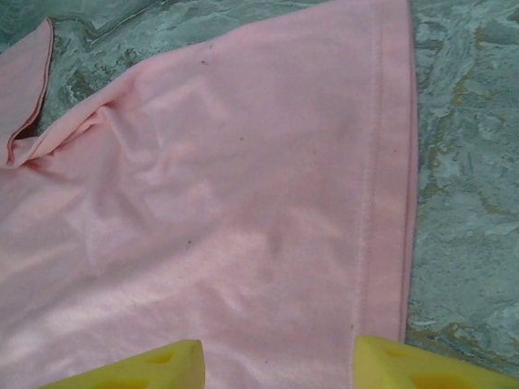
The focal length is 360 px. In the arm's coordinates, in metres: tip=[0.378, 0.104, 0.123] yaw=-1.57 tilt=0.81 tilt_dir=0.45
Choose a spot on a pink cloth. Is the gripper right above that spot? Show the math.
Pink cloth: at (222, 201)
Spot straight below the gripper: (362, 334)
Error right in the picture ≈ -0.085 m
Error up in the picture ≈ 0.084 m
Picture right, in the arm's axes = (cos(yaw), sin(yaw)) = (cos(-1.57), sin(-1.57)) = (0.001, -1.000)
Picture up, in the arm's axes = (-sin(yaw), cos(yaw)) = (1.000, 0.001)
Move = error right × picture right + error up × picture up = -0.085 × (0.001, -1.000) + 0.084 × (1.000, 0.001) = (0.084, 0.085) m
New position = tip + move = (0.378, 0.104) + (0.084, 0.085) = (0.462, 0.189) m
Length of the move = √(0.084² + 0.085²) = 0.120 m
Lined up (within 0.02 m)? 0.120 ≥ 0.02, so no
